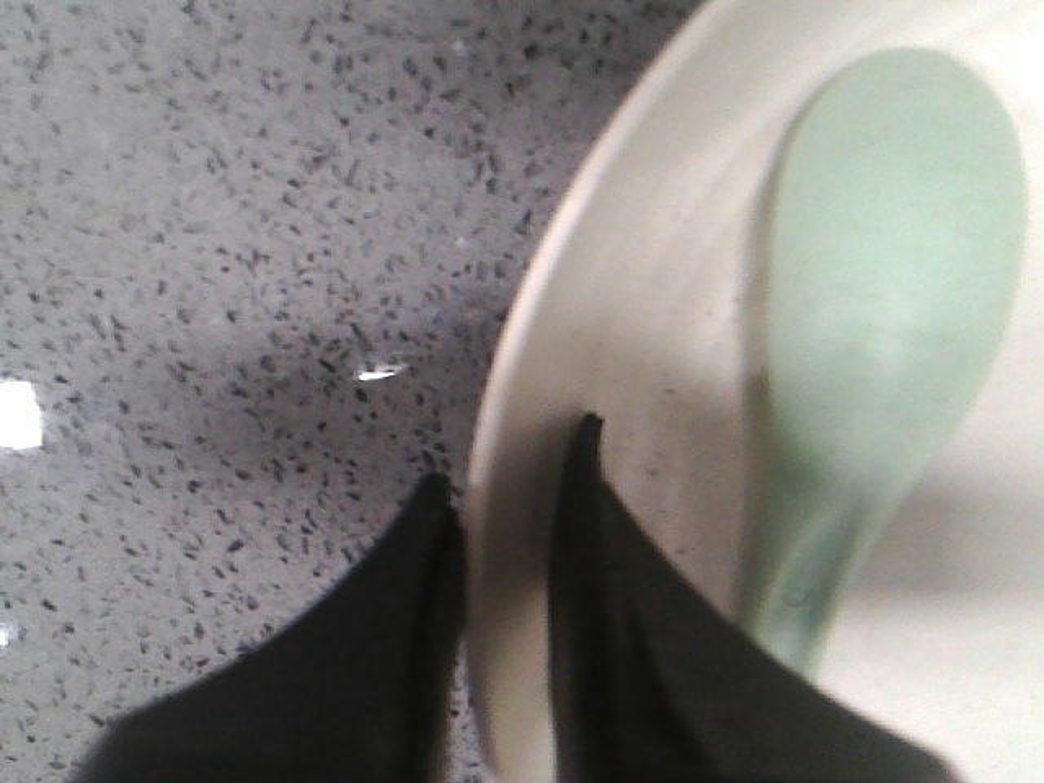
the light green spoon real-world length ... 8.2 centimeters
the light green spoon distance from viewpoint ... 12.6 centimeters
